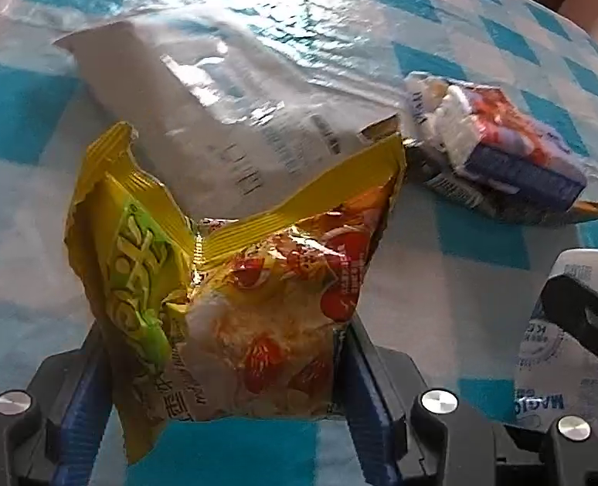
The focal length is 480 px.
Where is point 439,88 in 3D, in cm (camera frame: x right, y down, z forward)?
(8.1, -8.4, 24.8)

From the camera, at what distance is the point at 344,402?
104mm

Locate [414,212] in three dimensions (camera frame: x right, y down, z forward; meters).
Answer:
(0.052, -0.013, 0.209)

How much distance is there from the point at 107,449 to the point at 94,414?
4.3 cm

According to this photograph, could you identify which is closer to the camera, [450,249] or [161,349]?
[161,349]

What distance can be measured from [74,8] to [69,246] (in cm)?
19.0

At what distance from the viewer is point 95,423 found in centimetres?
8.4

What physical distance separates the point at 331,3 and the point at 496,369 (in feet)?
0.830

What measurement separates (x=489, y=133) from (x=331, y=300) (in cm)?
13.2

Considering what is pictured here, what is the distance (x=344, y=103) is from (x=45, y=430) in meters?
0.208

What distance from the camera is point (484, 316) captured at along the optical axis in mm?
191

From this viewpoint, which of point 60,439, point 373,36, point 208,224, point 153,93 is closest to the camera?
point 60,439

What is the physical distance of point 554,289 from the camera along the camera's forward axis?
0.517ft

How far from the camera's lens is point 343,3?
0.993ft

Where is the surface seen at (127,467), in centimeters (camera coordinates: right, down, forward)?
(-4.6, 6.5, 11.7)

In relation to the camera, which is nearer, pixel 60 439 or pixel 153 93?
pixel 60 439

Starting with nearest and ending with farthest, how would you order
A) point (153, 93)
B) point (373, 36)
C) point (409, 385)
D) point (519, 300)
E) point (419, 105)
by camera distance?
point (409, 385) → point (153, 93) → point (519, 300) → point (419, 105) → point (373, 36)

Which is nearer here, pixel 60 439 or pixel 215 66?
pixel 60 439

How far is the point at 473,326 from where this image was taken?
18.6 cm

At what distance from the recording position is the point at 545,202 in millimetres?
214

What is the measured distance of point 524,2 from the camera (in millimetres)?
473

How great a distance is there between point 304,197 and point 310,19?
20.7 cm

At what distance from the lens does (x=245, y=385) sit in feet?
0.320
